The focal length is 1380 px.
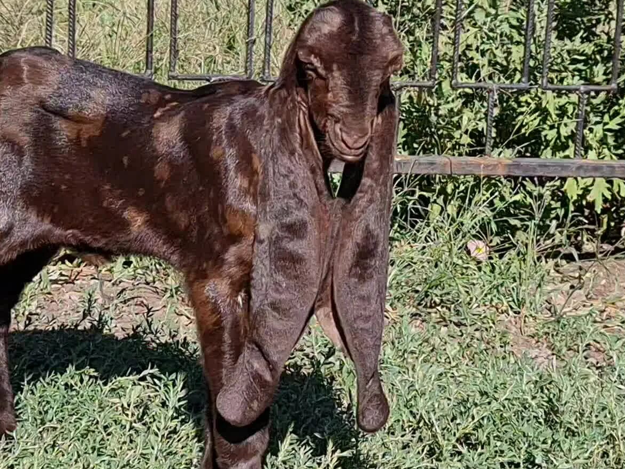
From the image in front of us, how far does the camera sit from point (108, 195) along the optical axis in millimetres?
4365

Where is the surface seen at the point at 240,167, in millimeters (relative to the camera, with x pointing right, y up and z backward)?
(-208, 194, -3983)

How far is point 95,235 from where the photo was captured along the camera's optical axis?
4431 mm

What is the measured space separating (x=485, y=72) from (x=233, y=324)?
3076 millimetres

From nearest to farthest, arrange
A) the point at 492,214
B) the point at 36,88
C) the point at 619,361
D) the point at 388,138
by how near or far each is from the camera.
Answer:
the point at 388,138
the point at 36,88
the point at 619,361
the point at 492,214

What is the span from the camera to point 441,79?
6684 mm

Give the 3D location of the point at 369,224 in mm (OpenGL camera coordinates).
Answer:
(161, 27, -3906)

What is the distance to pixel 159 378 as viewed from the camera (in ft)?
17.8

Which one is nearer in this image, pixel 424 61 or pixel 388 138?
pixel 388 138

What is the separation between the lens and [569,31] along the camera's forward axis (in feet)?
22.6

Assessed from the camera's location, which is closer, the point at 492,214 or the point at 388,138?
the point at 388,138

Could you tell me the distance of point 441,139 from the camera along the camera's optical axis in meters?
6.82

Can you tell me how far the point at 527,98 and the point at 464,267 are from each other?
37.9 inches

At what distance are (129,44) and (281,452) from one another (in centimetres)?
358

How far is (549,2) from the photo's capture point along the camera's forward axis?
6.29m

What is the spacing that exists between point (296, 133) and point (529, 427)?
153 cm

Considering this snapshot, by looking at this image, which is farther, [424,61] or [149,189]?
[424,61]

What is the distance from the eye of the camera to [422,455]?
4.61 meters

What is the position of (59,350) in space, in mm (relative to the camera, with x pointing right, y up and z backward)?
(-1036, -472, -5610)

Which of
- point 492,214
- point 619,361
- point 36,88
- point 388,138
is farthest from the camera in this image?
point 492,214

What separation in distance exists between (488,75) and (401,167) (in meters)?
0.85

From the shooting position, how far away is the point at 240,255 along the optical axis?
13.2ft

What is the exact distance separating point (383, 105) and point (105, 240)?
3.85 ft
